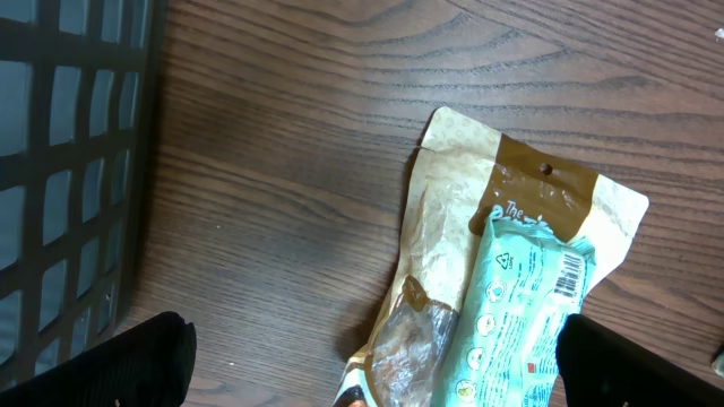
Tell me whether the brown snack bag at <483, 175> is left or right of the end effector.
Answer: right
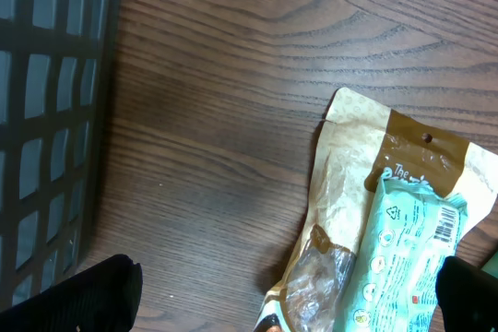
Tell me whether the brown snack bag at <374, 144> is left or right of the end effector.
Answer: right
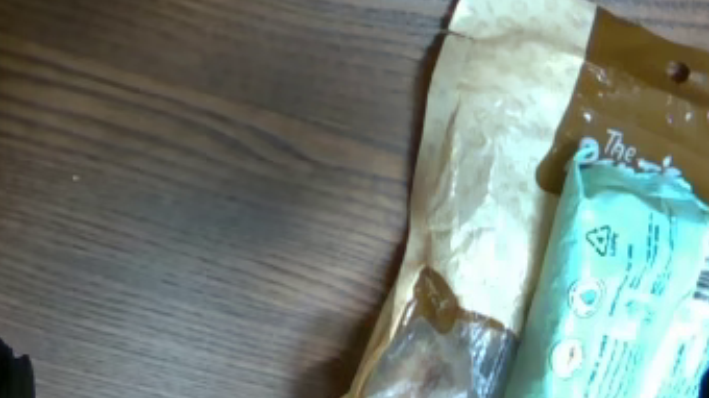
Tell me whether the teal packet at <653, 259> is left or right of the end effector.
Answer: right
